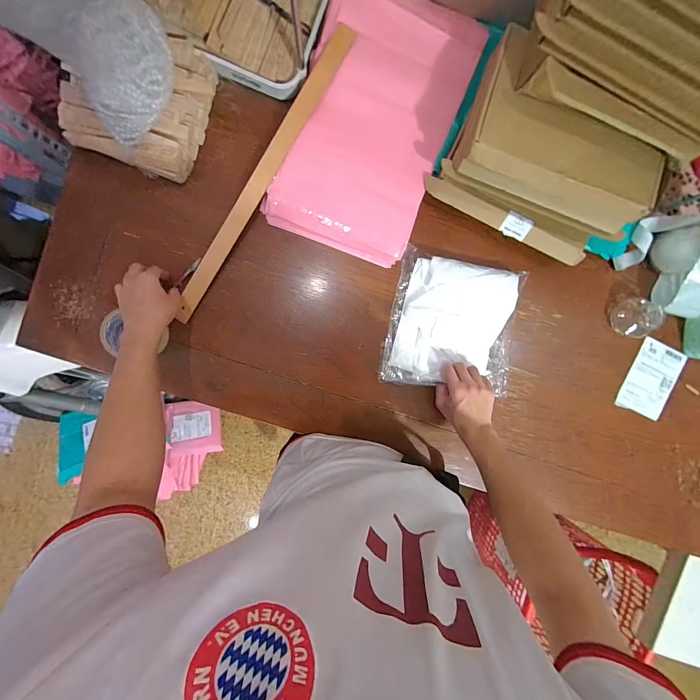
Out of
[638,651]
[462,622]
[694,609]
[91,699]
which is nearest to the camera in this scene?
[91,699]

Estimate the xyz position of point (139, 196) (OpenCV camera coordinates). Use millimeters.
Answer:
(-403, -295, 591)

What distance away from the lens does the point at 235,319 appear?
608 mm

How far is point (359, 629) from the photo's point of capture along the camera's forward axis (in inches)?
7.96

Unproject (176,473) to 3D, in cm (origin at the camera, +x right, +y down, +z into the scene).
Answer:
(-68.2, 48.8, 121.2)

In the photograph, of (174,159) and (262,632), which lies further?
(174,159)

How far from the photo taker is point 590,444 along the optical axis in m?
0.664

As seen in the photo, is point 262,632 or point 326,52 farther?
point 326,52

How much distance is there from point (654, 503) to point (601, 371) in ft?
1.052

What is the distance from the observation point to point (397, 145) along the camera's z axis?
57.3cm

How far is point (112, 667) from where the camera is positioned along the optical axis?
161 mm

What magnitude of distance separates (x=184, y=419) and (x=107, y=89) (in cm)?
108.8

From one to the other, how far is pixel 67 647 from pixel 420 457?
54.1 centimetres

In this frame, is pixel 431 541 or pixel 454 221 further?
pixel 454 221

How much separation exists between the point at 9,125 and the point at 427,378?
812 mm

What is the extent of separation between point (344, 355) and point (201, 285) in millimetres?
306

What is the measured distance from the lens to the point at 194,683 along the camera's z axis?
15.9cm

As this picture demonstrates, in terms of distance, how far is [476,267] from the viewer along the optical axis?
1.938ft

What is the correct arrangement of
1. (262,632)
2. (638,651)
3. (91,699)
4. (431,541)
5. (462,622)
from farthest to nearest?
(638,651) > (431,541) > (462,622) > (262,632) > (91,699)

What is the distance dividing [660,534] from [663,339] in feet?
1.418

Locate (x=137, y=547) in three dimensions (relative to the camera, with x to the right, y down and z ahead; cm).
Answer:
(-18.4, 17.2, 26.7)

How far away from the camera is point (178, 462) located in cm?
121.5

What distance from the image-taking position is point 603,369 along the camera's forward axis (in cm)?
64.5
